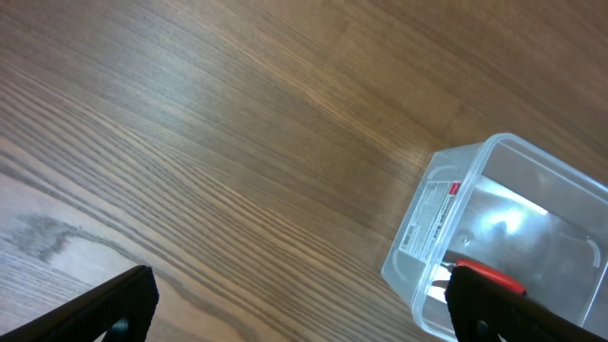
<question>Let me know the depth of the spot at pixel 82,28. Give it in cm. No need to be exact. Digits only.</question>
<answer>29</answer>
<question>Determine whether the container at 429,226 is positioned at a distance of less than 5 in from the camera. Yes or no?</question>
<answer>No</answer>
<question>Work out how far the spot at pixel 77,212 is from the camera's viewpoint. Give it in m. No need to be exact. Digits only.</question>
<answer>0.30</answer>
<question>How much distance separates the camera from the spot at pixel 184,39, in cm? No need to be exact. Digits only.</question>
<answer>31</answer>
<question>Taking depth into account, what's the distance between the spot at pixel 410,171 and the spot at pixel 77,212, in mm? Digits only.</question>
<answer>348</answer>
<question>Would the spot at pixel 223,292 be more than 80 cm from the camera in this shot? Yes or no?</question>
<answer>No</answer>
